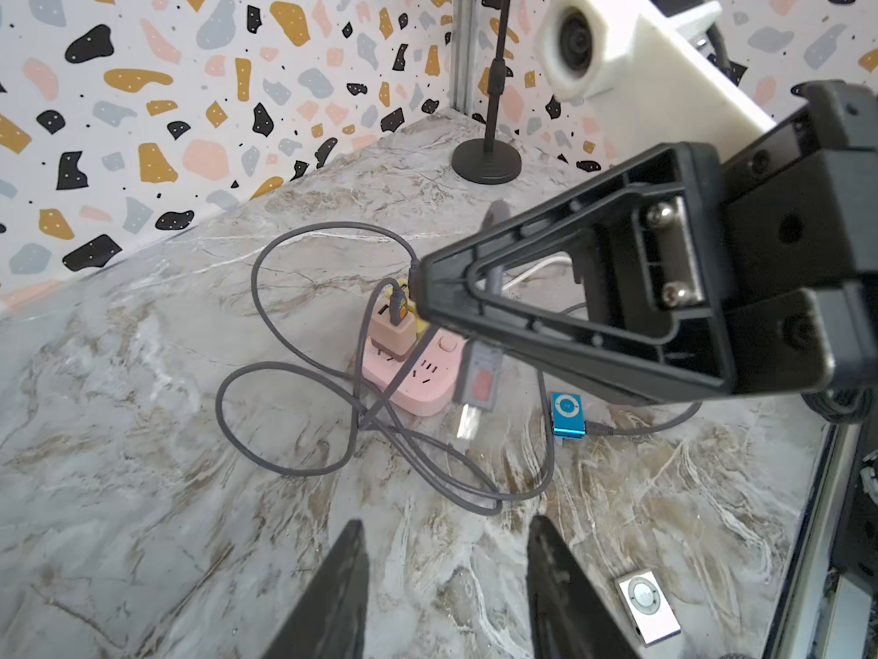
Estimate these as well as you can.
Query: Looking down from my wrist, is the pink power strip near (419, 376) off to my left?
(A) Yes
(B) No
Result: A
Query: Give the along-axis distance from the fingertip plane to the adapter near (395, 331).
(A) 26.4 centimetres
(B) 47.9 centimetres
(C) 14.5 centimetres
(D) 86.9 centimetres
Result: A
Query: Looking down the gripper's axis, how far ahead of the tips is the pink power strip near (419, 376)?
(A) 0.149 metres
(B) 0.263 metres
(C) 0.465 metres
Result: B
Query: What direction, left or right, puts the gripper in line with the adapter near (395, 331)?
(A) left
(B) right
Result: A
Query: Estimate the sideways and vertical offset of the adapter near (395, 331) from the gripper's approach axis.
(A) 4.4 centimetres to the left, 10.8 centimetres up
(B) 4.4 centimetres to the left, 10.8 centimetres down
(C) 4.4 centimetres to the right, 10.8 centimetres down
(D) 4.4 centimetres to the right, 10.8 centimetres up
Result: B
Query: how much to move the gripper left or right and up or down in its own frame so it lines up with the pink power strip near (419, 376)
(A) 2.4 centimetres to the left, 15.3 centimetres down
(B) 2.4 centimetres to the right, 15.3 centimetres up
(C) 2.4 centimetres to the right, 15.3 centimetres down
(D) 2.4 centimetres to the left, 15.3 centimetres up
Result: A
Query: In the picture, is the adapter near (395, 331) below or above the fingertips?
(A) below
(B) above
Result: B
